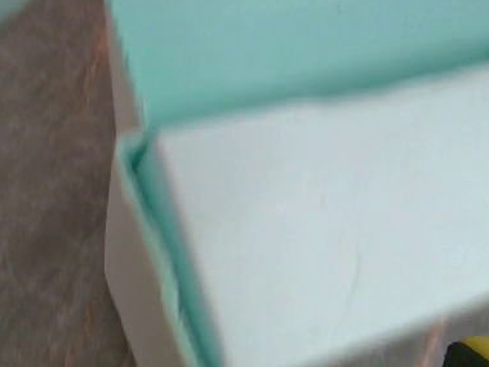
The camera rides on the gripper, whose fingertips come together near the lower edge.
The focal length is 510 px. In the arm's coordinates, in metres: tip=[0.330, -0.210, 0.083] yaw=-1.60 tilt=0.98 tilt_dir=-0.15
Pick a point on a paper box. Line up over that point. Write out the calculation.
Paper box: pixel (363, 53)
Spot straight below the gripper: (204, 359)
Offset right in the image ≈ 0.046 m
Offset up in the image ≈ 0.083 m
Image right, in the arm's axes = (cos(yaw), sin(yaw)) = (cos(-1.60), sin(-1.60)) = (-0.029, -1.000)
Image up, in the arm's axes = (-sin(yaw), cos(yaw)) = (1.000, -0.029)
Move = offset right × image right + offset up × image up = 0.046 × (-0.029, -1.000) + 0.083 × (1.000, -0.029) = (0.082, -0.048) m
New position = tip + move = (0.330, -0.210) + (0.082, -0.048) = (0.412, -0.258) m
Length of the move = √(0.082² + (-0.048)²) = 0.095 m
Lined up to begin with (within 0.02 m)? 0.095 ≥ 0.02, so no
